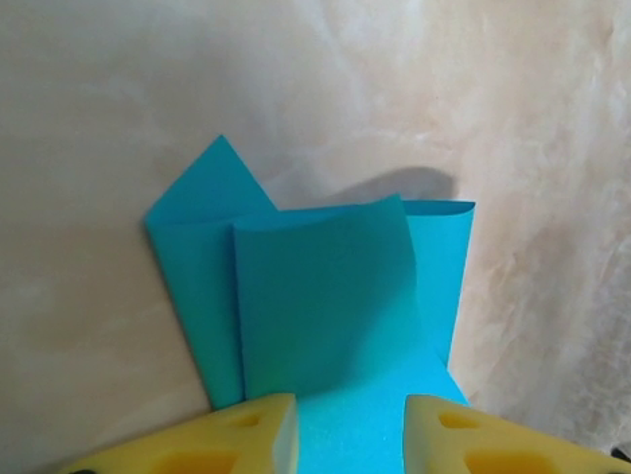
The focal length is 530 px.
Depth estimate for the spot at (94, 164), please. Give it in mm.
64 millimeters
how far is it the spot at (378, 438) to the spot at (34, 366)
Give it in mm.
63 millimeters
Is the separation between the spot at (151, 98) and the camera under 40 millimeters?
no
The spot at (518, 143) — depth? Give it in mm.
140 millimeters
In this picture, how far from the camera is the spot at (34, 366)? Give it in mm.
65 millimeters
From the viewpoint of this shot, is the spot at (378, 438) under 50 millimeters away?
no
